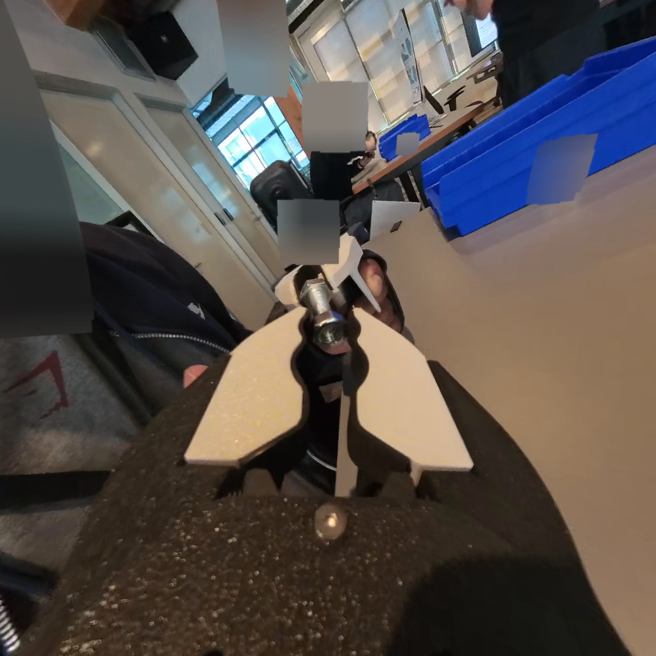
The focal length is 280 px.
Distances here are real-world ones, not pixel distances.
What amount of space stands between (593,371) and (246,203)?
4.41 metres

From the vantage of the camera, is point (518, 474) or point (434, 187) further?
point (434, 187)

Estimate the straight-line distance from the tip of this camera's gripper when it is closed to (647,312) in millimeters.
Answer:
244

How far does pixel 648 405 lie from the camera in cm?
16.5

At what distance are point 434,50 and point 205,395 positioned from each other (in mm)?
7150

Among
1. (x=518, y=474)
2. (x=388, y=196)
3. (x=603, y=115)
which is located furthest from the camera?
(x=388, y=196)

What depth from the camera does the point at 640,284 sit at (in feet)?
0.73

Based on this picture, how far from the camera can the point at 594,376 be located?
0.19 meters

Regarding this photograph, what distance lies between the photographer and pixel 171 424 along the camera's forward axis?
0.07 meters

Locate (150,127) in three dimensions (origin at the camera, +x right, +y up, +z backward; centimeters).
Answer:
(-169.0, 191.1, -262.0)

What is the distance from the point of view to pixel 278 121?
447.4 centimetres

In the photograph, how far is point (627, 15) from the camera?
6.427 feet

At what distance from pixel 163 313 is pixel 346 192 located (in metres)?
1.91

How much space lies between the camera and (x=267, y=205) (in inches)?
10.07

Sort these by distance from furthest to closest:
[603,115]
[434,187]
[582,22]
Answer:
1. [582,22]
2. [434,187]
3. [603,115]

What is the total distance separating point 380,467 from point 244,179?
17.044 ft

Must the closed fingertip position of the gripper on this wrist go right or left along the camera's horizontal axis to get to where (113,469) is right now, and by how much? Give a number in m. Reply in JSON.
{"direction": "left", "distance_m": 0.132}

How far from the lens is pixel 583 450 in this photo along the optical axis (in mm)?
166

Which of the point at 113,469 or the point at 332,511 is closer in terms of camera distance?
the point at 332,511

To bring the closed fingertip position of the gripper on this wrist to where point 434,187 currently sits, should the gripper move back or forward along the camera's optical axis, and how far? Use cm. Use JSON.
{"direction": "forward", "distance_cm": 43.2}

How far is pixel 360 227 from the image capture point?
211mm

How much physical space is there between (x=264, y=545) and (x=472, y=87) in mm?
6453

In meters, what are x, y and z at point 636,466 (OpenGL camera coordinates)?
(0.167, -0.075, -0.149)

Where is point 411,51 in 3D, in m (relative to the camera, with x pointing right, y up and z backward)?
(0.494, 1.643, -1.635)

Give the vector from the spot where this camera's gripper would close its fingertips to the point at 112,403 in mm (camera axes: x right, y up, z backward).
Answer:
(-145, -59, -40)

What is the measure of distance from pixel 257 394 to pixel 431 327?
0.29m

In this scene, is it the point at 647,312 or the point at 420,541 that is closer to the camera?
the point at 420,541
